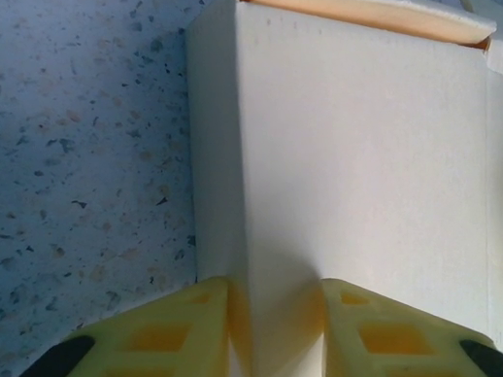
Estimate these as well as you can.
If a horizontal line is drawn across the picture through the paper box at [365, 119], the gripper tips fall below it.
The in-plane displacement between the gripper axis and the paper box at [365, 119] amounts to 2.4 cm to the right and 3.7 cm up.
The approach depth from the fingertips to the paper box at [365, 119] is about 2.8 cm.
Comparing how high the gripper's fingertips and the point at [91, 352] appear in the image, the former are higher.
